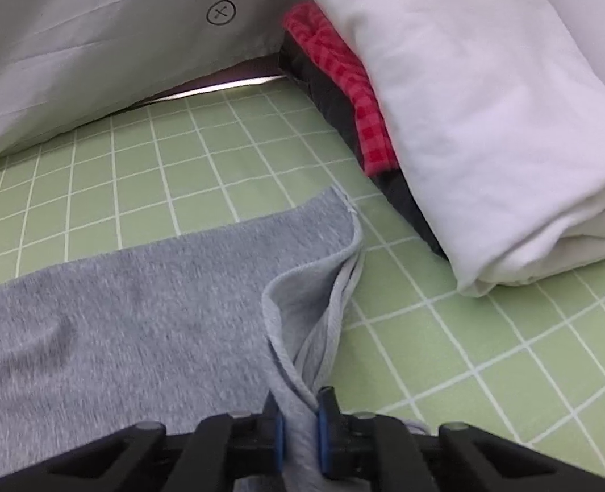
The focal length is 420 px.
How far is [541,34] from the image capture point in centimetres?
28.2

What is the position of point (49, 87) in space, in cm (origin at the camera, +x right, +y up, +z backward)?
(-21.4, 14.1, -29.7)

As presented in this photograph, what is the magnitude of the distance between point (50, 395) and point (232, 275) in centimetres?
11.2

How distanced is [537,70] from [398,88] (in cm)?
11.8

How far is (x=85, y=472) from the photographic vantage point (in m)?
0.067

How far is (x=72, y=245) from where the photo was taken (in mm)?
248

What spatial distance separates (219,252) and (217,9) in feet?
0.815

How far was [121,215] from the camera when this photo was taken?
0.880 ft

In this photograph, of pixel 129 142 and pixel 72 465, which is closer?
pixel 72 465

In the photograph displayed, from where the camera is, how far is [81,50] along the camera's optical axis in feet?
0.950

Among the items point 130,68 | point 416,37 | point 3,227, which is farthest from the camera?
point 130,68

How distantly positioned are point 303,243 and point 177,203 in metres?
0.098

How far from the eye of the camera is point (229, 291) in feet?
0.701

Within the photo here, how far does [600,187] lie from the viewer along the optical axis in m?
0.171

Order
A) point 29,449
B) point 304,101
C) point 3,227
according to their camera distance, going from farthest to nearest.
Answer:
point 304,101 → point 3,227 → point 29,449

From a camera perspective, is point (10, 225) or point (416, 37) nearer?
point (416, 37)

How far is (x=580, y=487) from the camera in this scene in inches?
1.99

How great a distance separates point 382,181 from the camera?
10.60 inches

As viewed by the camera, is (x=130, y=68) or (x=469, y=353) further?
(x=130, y=68)

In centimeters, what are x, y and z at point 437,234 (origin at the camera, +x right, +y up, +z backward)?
(6.8, 0.7, -20.9)

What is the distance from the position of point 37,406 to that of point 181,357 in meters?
0.076

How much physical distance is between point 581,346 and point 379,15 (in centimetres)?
22.6

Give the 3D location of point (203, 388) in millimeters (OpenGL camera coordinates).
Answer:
(-44, -62, -176)
